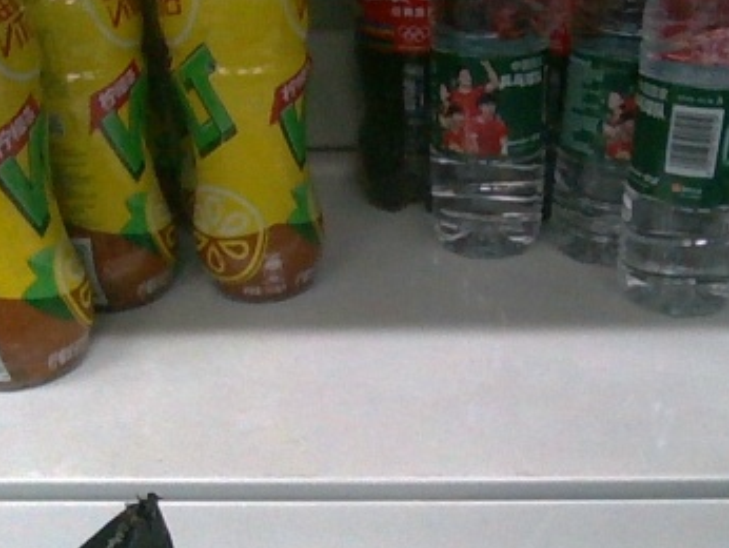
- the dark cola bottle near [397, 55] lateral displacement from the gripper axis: Left: 2.6 cm
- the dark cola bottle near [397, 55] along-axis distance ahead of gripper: 43.2 cm
